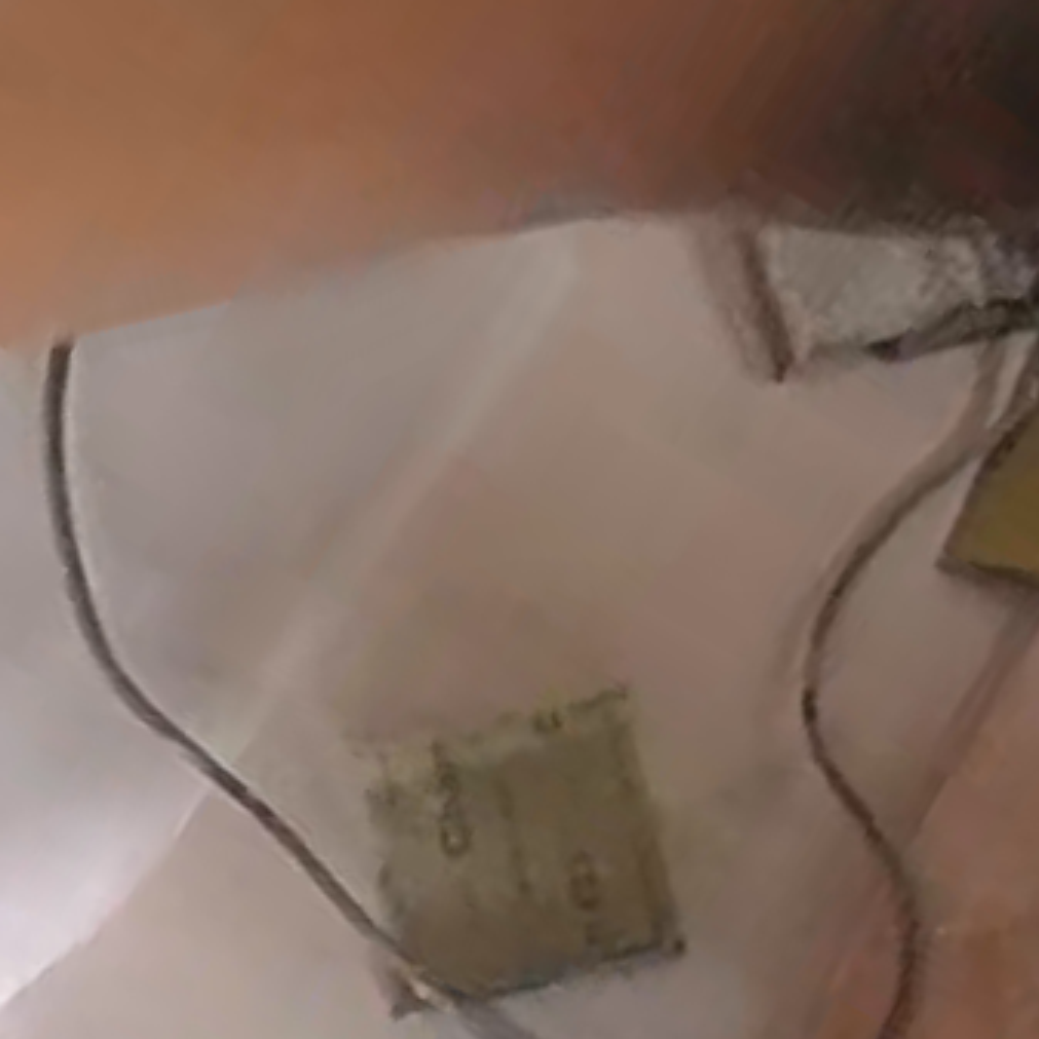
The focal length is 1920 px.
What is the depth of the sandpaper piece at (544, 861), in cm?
75.5
